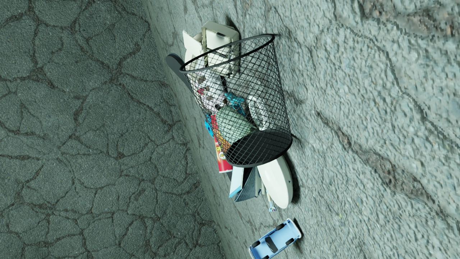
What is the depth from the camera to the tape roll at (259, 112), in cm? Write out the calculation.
Edges: (251, 95), (265, 129)
Actual span across the line of sight ≈ 9.3 cm
Span in pixels = sqrt((265 - 251)^2 + (129 - 95)^2) = 37 px
Focal length ≈ 330 px
Depth = focal length * actual span / span in pixels = 330 * 9.3 / 37 = 82.9 cm
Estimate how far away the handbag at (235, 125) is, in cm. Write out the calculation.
Edges: (219, 109), (246, 135)
Actual span across the line of sight ≈ 10.3 cm
Span in pixels = sqrt((246 - 219)^2 + (135 - 109)^2) = 37 px
Depth = focal length * actual span / span in pixels = 330 * 10.3 / 37 = 91.9 cm
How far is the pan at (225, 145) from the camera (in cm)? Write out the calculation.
Edges: (213, 114), (230, 180)
Actual span across the line of sight ≈ 27.1 cm
Span in pixels = sqrt((230 - 213)^2 + (180 - 114)^2) = 68 px
Depth = focal length * actual span / span in pixels = 330 * 27.1 / 68 = 131.5 cm
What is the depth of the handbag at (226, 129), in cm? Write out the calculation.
Edges: (232, 107), (222, 151)
Actual span across the line of sight ≈ 15.0 cm
Span in pixels = sqrt((232 - 222)^2 + (151 - 107)^2) = 45 px
Depth = focal length * actual span / span in pixels = 330 * 15.0 / 45 = 110.0 cm
